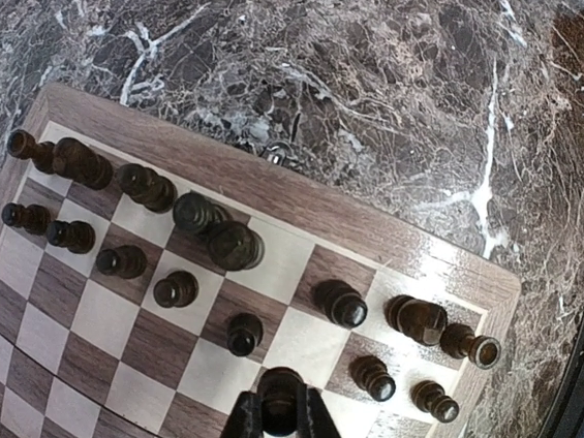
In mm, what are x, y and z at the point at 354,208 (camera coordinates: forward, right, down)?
(158, 28, -5)

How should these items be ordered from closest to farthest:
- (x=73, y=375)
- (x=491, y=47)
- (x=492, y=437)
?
(x=73, y=375)
(x=492, y=437)
(x=491, y=47)

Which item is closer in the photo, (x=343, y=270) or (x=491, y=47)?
(x=343, y=270)

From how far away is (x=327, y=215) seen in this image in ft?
0.517

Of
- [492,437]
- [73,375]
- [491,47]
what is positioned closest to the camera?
[73,375]

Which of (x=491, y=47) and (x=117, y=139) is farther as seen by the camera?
(x=491, y=47)

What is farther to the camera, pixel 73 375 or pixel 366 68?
pixel 366 68

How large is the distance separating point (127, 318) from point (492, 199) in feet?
0.678

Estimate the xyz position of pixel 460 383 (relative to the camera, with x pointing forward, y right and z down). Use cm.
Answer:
(15.1, 8.5, 8.2)

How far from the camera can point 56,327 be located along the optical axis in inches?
5.71

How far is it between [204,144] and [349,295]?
0.095 m

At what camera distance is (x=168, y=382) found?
145 mm

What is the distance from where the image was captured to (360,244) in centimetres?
15.7

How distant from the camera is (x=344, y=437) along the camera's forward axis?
14.6 cm

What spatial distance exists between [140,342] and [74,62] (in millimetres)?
181

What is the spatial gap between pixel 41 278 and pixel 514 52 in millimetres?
327

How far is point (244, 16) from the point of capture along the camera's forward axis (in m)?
0.194

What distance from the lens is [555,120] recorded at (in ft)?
0.643

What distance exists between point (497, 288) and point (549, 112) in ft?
0.457

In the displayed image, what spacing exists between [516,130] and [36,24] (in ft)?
1.141

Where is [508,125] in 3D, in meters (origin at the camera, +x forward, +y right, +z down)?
(0.193, 0.139, -0.059)

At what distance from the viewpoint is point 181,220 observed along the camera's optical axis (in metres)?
0.108

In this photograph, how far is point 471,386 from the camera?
151 mm
